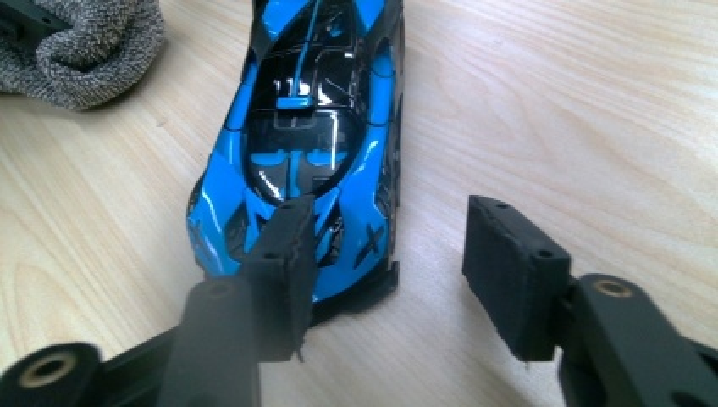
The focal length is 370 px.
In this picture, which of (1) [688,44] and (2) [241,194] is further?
(1) [688,44]

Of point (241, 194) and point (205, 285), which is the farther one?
point (241, 194)

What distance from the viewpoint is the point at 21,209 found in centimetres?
16.4

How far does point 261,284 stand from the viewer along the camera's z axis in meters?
0.068

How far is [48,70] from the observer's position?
0.161 meters

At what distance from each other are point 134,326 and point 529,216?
142mm

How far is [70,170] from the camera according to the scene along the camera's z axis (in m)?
0.171

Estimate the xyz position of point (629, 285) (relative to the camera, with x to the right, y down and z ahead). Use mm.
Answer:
(48, 15, 64)

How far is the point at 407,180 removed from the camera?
139 millimetres

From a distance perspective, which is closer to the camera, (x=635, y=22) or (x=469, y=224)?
(x=469, y=224)

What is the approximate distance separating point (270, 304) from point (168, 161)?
0.122m

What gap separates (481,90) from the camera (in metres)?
0.155

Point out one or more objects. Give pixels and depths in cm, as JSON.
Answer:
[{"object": "car", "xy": [314, 144], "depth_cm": 12.1}, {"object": "cloth", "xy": [80, 46], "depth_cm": 16.0}]

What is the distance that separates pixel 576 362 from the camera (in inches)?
2.55

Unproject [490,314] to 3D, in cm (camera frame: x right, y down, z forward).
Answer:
(3.0, 2.6, 8.5)

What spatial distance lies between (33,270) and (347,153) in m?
0.137

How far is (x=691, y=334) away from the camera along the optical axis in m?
0.101

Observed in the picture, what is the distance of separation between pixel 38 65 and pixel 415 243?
19.8cm
